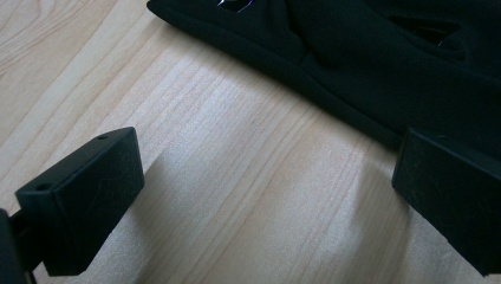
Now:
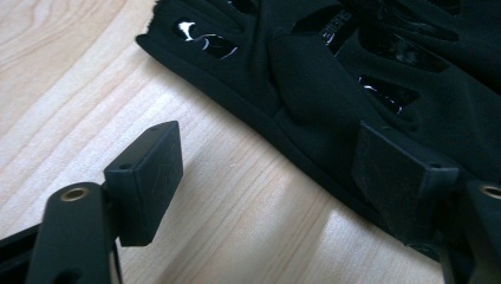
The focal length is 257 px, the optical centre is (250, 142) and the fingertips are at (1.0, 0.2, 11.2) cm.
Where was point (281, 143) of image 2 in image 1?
[313, 91]
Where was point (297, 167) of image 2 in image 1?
[332, 115]
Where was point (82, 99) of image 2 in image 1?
[93, 80]
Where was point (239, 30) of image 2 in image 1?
out of view
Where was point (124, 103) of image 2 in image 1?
[136, 79]
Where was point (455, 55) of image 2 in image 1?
out of view
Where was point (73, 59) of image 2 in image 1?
[82, 43]
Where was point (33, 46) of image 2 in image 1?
[42, 36]
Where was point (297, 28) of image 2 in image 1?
out of view
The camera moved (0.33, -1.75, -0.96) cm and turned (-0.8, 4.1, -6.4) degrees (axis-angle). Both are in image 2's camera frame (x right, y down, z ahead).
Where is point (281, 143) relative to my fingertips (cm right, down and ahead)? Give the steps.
Match in image 1: (313, 91)
Lens distortion: small
Corrected for the turn = (313, 91) rotated by (0.8, -4.1, 6.4) degrees = (299, 94)
Parallax in y = 94 - 143 = -49 px
Pixels from centre = 94 - 142 = -48 px
Depth = (focal length × move down - pixels from centre × move ahead) / parallax = (257 × (-1.75) - (-48) × (-0.96)) / (-49) = (-449.75 - 46.08) / (-49) = -495.83 / (-49) = 10.1 cm
Right of the camera = (x - centre x) × depth / focal length = (281 - 250) × 10.1 / 257 = 1.2 cm
Down from the camera = (y - centre y) × depth / focal length = (143 - 142) × 10.1 / 257 = 0.0 cm
From the fingertips = (right, down, depth) - fingertips = (1.2, 0.0, 10.1) - (1.0, 0.2, 11.2) = (0.2, -0.2, -1.1) cm
Is that point where the fingertips would close? yes
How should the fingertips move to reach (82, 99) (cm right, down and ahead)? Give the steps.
Match in image 1: (93, 80)
Lens distortion: small
Corrected for the turn = (93, 80) rotated by (0.8, -4.1, 6.4) degrees = (75, 54)
Parallax in y = 54 - 99 = -45 px
Pixels from centre = 54 - 142 = -88 px
Depth = (focal length × move down - pixels from centre × move ahead) / parallax = (257 × (-1.75) - (-88) × (-0.96)) / (-45) = (-449.75 - 84.48) / (-45) = -534.23 / (-45) = 11.9 cm
Right of the camera = (x - centre x) × depth / focal length = (82 - 250) × 11.9 / 257 = -7.8 cm
Down from the camera = (y - centre y) × depth / focal length = (99 - 142) × 11.9 / 257 = -2.0 cm
From the fingertips = (right, down, depth) - fingertips = (-7.8, -2.0, 11.9) - (1.0, 0.2, 11.2) = (-8.8, -2.2, 0.7) cm
Is that point where the fingertips would close? no
